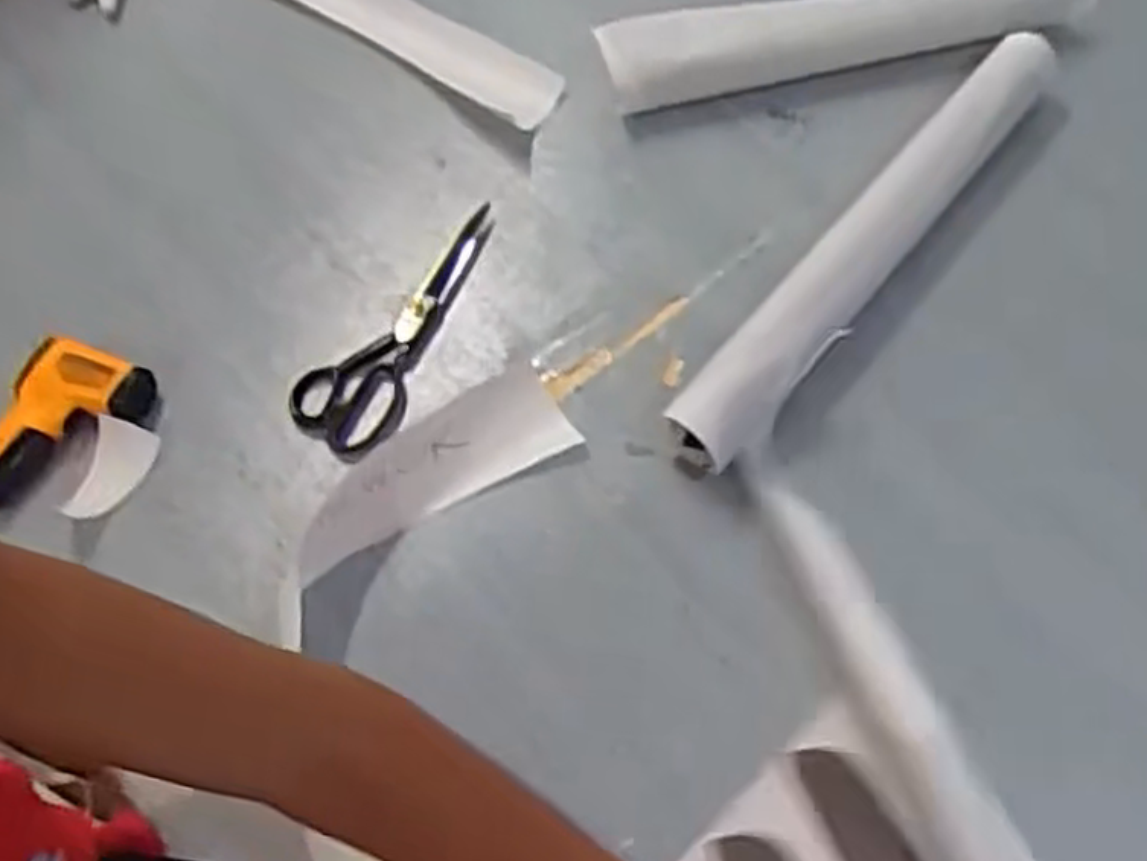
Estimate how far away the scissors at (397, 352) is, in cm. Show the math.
Edges: (290, 416), (494, 222)
Physical size parallel to the image plane ≈ 22.7 cm
Size in pixels = sqrt((494 - 290)^2 + (416 - 222)^2) = 282 px
Focal length ≈ 1120 px
Depth = focal length * physical size / size in pixels = 1120 * 22.7 / 282 = 90.2 cm
